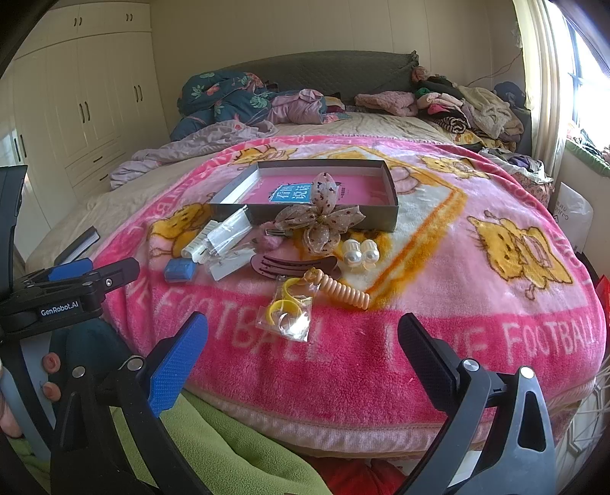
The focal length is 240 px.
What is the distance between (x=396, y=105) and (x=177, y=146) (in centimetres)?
147.9

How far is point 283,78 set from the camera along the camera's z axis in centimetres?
175.5

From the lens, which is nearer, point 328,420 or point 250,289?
point 328,420

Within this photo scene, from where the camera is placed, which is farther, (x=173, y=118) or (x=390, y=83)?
(x=173, y=118)

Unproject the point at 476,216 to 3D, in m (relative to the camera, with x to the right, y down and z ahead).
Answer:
(0.320, -0.062, 0.342)

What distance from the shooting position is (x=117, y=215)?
55.5 centimetres

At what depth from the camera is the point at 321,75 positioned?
168.5 centimetres

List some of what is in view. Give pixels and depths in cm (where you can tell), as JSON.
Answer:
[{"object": "clear packet", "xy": [284, 312]}, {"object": "fabric bow", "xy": [322, 219], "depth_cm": 30.5}, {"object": "box", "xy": [393, 190], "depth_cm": 34.8}]

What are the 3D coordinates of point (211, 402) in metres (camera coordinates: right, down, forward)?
(-0.103, 0.173, 0.209)

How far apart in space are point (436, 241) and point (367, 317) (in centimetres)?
16.2

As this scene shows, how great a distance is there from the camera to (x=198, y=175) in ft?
1.966

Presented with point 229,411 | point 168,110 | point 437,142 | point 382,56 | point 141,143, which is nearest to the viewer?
point 229,411

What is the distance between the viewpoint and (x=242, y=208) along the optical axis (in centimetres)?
33.7

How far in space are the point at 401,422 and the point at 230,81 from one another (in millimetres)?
1752

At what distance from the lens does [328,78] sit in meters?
1.686

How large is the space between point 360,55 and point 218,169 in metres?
1.915

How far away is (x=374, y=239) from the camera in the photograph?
1.036 ft

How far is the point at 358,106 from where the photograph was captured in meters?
1.674
